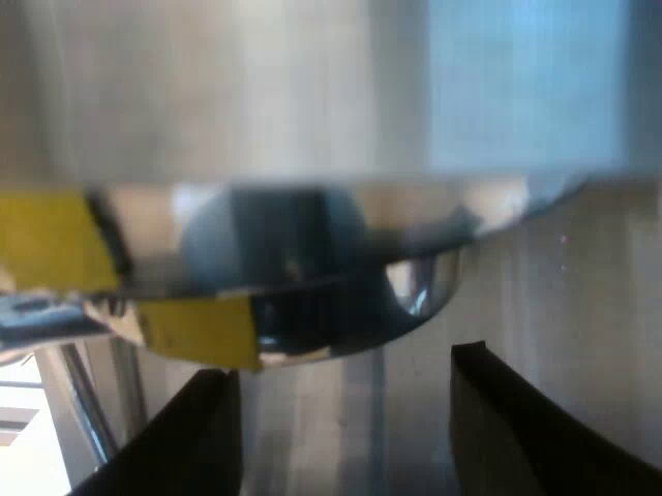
Seen from the camera, of pixel <568, 455> and pixel <609, 394> the further one is pixel <609, 394>.
Pixel <413, 458> sits 19.1 centimetres from the camera.
Along the camera's viewing axis, pixel <429, 456> is 19.1 centimetres out.
Checking pixel <351, 469> against pixel <563, 420>, the one with less depth is pixel <563, 420>.
The distance from pixel <568, 455> to pixel <413, 458> is 11.7 centimetres.
The z-distance from the camera to pixel <420, 423> is 18.5 centimetres.
